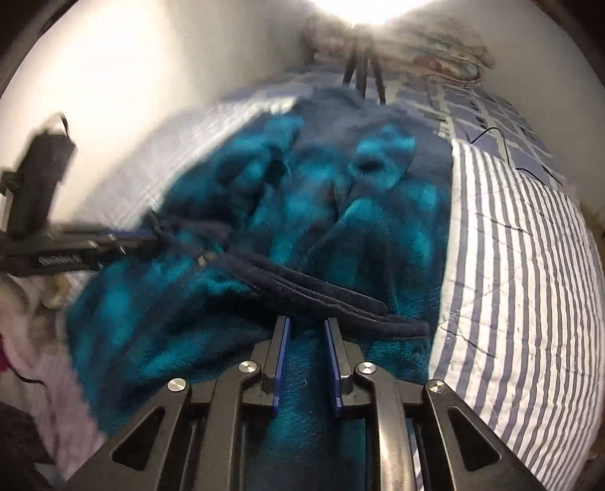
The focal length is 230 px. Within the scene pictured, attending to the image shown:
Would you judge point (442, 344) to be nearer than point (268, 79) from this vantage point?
Yes

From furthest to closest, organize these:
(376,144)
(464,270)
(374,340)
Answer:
1. (376,144)
2. (464,270)
3. (374,340)

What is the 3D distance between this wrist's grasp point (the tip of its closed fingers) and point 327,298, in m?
0.019

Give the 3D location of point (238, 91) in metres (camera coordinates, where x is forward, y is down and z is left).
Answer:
(0.533, -0.491, 0.193)

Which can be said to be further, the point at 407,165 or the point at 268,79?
the point at 268,79

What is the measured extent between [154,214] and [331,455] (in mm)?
249

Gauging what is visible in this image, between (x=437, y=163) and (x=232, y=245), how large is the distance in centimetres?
22.1

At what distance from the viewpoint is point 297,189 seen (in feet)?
0.691

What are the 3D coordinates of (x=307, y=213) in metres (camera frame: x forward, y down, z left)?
(0.189, -0.037, -0.003)

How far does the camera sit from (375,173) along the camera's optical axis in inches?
7.46

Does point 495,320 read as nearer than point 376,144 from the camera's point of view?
Yes

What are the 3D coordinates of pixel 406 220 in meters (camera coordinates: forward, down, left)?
(0.163, -0.030, -0.078)

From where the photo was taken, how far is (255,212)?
193 millimetres

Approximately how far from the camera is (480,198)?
0.218 metres

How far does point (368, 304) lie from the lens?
0.436 ft

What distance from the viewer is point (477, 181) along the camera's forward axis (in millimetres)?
234

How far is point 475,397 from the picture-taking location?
114mm

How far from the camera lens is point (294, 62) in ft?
2.258

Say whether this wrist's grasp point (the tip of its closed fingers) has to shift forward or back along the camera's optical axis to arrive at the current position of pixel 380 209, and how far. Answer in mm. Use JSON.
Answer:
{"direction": "forward", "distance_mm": 35}

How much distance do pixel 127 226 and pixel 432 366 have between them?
0.363 m

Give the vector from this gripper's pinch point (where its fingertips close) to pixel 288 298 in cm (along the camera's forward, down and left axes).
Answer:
(0.2, -1.4, 1.0)

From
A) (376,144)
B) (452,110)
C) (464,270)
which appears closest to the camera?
(464,270)

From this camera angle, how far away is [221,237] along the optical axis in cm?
17.9

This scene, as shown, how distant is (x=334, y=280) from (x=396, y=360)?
64mm

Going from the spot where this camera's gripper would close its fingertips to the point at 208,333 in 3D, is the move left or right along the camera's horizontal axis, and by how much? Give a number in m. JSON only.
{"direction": "left", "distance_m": 0.061}

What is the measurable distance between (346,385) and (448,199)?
0.197 metres

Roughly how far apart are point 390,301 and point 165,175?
0.350m
